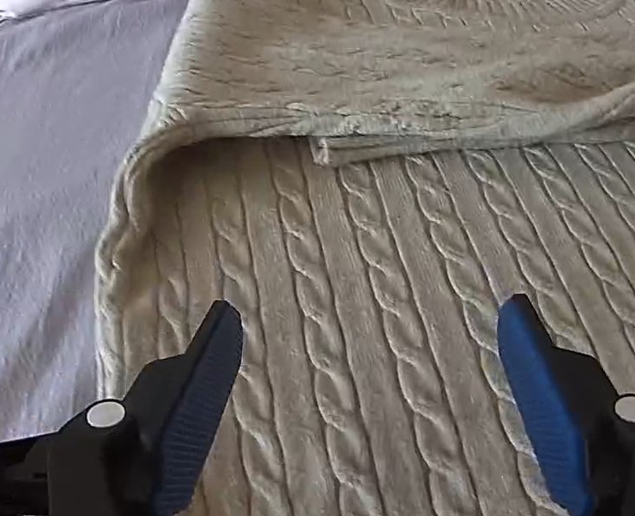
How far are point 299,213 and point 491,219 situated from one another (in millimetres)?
74

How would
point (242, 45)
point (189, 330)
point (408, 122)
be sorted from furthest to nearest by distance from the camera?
point (242, 45)
point (408, 122)
point (189, 330)

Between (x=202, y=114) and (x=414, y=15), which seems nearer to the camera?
(x=202, y=114)

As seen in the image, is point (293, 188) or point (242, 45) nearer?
point (293, 188)

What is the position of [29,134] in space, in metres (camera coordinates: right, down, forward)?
(-0.155, -0.059, 0.246)

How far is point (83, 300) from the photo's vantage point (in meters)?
0.188

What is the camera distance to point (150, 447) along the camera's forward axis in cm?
7.7

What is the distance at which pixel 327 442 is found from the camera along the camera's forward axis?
0.488ft

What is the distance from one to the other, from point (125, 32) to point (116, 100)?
77mm

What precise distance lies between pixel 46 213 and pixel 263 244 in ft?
0.344

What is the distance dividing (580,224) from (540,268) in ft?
0.101

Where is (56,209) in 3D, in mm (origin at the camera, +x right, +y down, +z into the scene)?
(-117, -18, 216)

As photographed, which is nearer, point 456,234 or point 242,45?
point 456,234

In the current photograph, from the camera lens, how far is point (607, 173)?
8.23 inches

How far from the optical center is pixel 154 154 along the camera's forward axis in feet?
0.651

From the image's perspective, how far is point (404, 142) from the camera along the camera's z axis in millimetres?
221

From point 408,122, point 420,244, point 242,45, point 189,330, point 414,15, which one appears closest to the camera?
point 189,330

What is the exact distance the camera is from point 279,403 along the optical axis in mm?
157

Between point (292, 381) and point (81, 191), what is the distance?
0.132 m

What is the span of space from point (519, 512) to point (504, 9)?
30.1cm

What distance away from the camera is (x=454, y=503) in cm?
13.5

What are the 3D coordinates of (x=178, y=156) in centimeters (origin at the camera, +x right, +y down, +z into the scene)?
(-6.2, -4.3, 22.3)

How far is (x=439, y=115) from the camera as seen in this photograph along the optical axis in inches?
8.48
